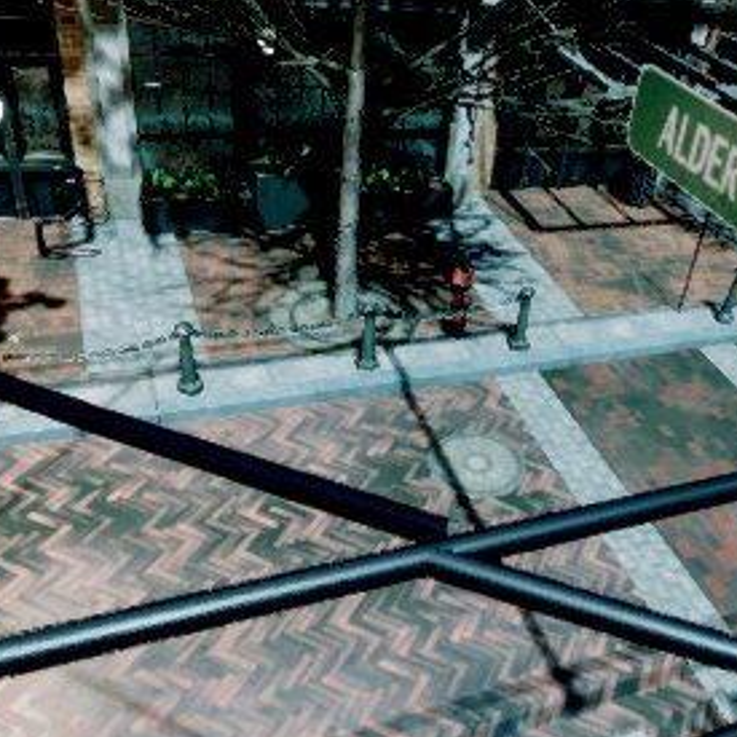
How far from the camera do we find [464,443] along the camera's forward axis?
31.3ft

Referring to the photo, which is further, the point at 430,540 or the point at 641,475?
the point at 641,475

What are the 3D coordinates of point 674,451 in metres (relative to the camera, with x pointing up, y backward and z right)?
(-0.97, -9.55, 3.58)

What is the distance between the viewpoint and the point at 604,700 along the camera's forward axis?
693 cm

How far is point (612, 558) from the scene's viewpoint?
820 cm

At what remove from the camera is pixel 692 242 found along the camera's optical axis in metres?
13.8

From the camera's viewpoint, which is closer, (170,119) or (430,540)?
(430,540)

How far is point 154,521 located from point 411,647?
275 centimetres

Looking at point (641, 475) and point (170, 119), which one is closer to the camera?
point (641, 475)

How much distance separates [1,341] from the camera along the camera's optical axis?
1051cm

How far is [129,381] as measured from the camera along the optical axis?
32.7 ft

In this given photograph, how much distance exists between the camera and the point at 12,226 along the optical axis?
12719 millimetres

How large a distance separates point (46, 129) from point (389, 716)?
9238 millimetres

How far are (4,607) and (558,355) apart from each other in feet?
21.6

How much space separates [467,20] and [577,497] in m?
7.41

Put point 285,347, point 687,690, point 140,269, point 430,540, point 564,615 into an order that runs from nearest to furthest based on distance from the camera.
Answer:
point 564,615, point 430,540, point 687,690, point 285,347, point 140,269

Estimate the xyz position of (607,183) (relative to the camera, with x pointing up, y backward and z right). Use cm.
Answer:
(347, -1552, 451)

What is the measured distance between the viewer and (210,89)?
12.4 metres

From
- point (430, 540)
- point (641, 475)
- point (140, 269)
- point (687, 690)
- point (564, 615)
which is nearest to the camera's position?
point (564, 615)

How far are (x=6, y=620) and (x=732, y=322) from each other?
31.3 ft

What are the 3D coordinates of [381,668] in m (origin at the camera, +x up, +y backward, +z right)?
(-2.48, -7.19, 0.16)

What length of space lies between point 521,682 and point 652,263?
8090 mm

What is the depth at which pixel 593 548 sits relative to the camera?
8313mm
